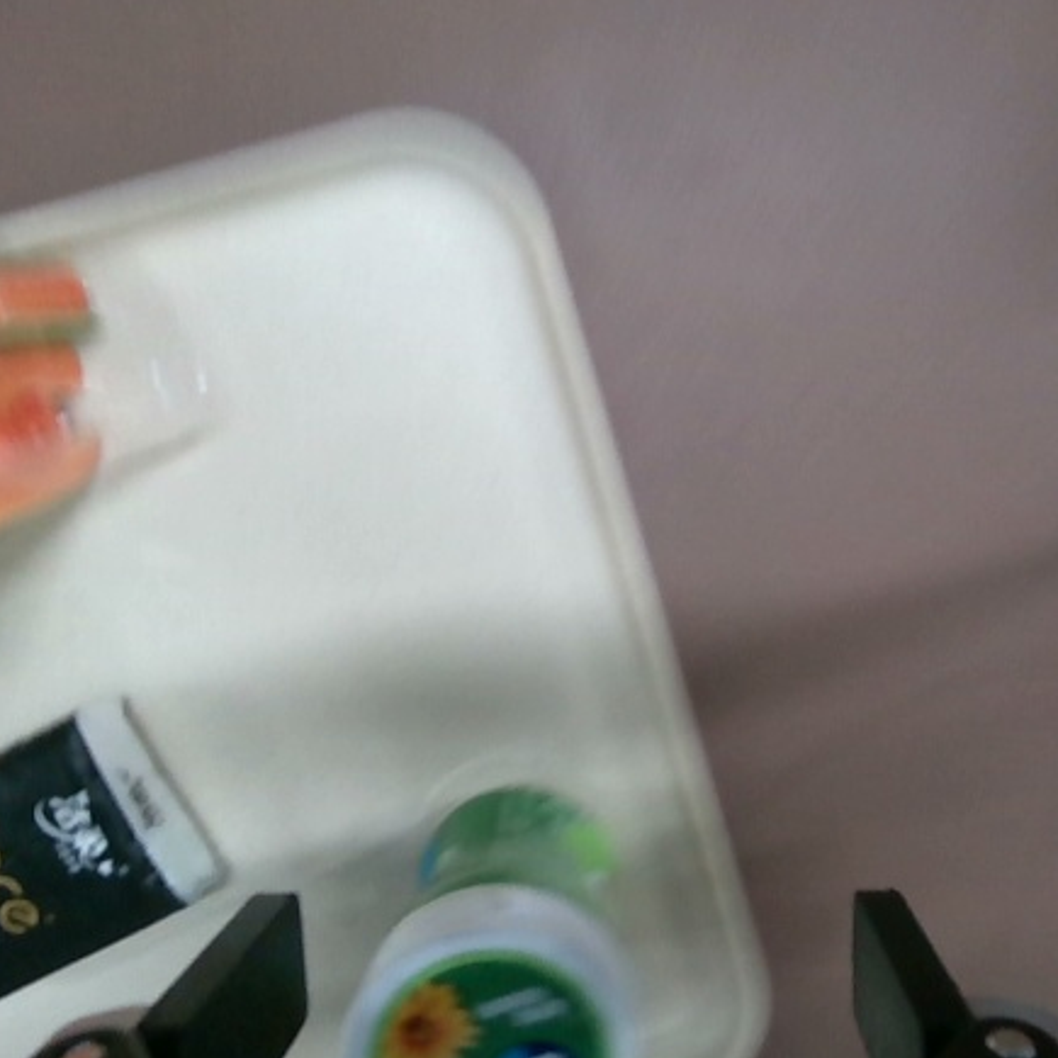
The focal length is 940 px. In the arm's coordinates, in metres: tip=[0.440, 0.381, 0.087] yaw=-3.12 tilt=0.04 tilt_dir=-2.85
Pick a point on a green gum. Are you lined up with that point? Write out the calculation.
Green gum: at (497, 1020)
Spot straight below the gripper: (595, 739)
Error right in the picture ≈ -0.018 m
Error up in the picture ≈ -0.026 m
Picture right, in the arm's axes = (cos(yaw), sin(yaw)) = (cos(-3.12), sin(-3.12)) = (-1.000, -0.022)
Picture up, in the arm's axes = (-sin(yaw), cos(yaw)) = (0.022, -1.000)
Move = error right × picture right + error up × picture up = -0.018 × (-1.000, -0.022) + (-0.026) × (0.022, -1.000) = (0.017, 0.026) m
Target = tip + move = (0.440, 0.381) + (0.017, 0.026) = (0.457, 0.407) m
Distance to move = √(0.017² + 0.026²) = 0.031 m
Lined up (within 0.02 m)? 0.031 ≥ 0.02, so no
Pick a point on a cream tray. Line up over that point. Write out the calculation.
Cream tray: at (419, 480)
Spot straight below the gripper: (595, 739)
Error right in the picture ≈ -0.043 m
Error up in the picture ≈ 0.070 m
Picture right, in the arm's axes = (cos(yaw), sin(yaw)) = (cos(-3.12), sin(-3.12)) = (-1.000, -0.022)
Picture up, in the arm's axes = (-sin(yaw), cos(yaw)) = (0.022, -1.000)
Move = error right × picture right + error up × picture up = -0.043 × (-1.000, -0.022) + 0.070 × (0.022, -1.000) = (0.045, -0.069) m
Target = tip + move = (0.440, 0.381) + (0.045, -0.069) = (0.485, 0.312) m
Distance to move = √(0.045² + (-0.069)²) = 0.082 m
Lined up already (within 0.02 m)? 0.082 ≥ 0.02, so no
